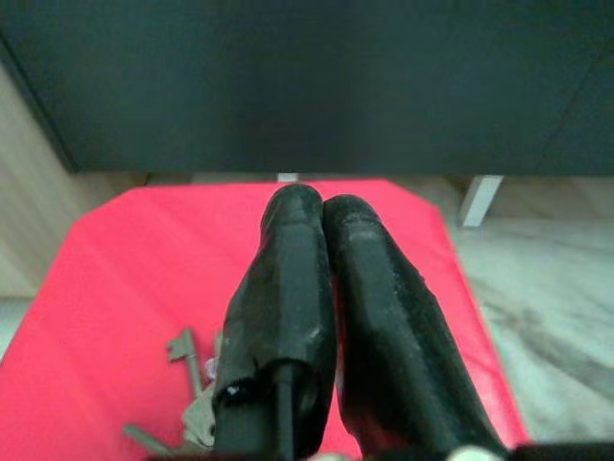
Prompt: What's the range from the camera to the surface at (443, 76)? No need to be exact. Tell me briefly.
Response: The camera depth at the surface at (443, 76) is 52 centimetres.

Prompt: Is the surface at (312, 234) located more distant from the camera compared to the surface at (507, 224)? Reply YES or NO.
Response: NO

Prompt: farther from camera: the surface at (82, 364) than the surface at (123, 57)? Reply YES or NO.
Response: NO

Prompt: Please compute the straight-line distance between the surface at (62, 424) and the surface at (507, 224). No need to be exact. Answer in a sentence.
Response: A straight line from the surface at (62, 424) to the surface at (507, 224) would be 89 centimetres long.

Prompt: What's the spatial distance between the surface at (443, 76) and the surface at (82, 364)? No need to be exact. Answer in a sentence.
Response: The 3D distance between the surface at (443, 76) and the surface at (82, 364) comes to 52 centimetres.

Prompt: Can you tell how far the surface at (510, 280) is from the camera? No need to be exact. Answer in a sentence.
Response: In camera coordinates, the surface at (510, 280) has a depth of 77 centimetres.

